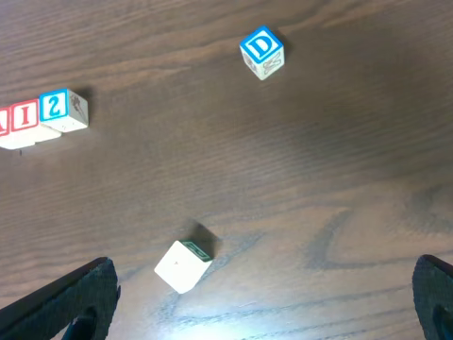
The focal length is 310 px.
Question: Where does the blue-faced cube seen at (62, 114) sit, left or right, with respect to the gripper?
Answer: The blue-faced cube seen at (62, 114) lies to the gripper's left.

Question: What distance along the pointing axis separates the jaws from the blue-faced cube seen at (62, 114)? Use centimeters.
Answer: The approach-axis offset between the TCP and the blue-faced cube seen at (62, 114) is 20.6 centimeters.

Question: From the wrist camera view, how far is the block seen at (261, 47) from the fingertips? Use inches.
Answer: The block seen at (261, 47) is located 9.1 inches from the end effector's fingertips.

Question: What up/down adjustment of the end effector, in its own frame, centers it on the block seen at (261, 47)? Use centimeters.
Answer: The gripper's vertical error to the block seen at (261, 47), expressed in its own frame, is 5.6 centimeters up.

